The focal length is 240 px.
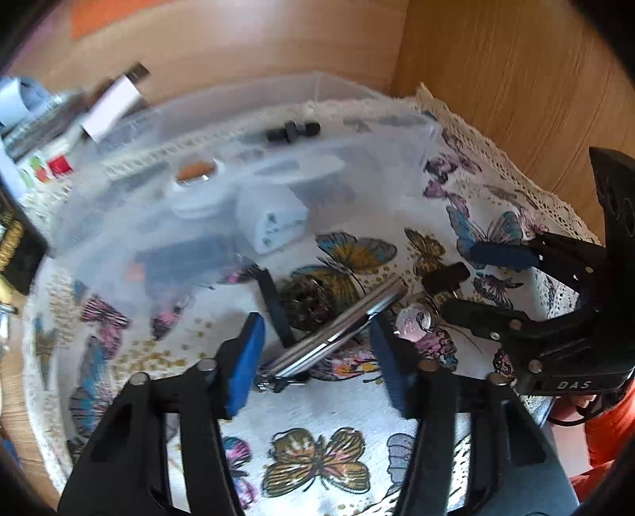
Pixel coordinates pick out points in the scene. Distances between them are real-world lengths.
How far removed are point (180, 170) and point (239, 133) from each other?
0.429ft

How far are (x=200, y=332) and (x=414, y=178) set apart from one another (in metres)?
0.211

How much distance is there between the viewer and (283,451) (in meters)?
0.090

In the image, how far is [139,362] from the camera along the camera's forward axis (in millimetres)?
103

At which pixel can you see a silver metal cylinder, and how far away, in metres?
[337,330], 0.122 metres

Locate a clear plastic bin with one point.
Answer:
(337,91)

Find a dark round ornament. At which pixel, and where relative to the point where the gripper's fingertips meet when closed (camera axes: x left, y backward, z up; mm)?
[305,301], offset (7, -10, 9)

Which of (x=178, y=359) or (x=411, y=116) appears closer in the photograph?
(x=178, y=359)

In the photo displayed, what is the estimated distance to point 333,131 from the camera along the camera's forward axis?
0.267 metres

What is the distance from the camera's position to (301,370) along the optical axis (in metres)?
0.110

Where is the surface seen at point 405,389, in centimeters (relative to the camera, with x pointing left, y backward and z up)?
(-2.9, -6.8, -4.4)

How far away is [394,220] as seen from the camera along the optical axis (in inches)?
7.41

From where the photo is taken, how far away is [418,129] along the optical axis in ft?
0.480

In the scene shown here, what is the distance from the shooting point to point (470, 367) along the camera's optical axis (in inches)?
4.74

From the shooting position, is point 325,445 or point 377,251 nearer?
point 325,445

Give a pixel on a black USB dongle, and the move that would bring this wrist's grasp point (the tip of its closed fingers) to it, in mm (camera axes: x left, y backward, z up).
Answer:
(447, 278), offset (-93, -26, 19)

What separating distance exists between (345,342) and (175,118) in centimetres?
23.9

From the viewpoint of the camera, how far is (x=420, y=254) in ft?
0.562

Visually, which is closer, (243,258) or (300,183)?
(300,183)

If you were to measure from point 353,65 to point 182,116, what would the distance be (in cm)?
30.6

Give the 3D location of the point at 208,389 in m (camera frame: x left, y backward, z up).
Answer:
(0.035, -0.064, -0.042)
